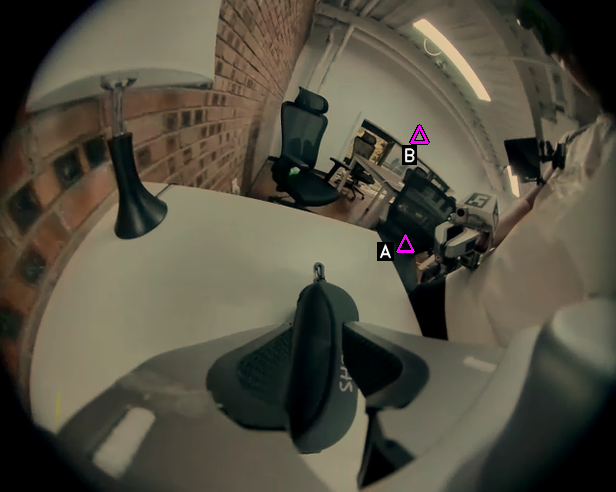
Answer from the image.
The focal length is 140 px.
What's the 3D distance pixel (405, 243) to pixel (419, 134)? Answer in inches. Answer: 94.3 inches.
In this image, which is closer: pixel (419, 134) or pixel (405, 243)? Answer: Pixel (405, 243).
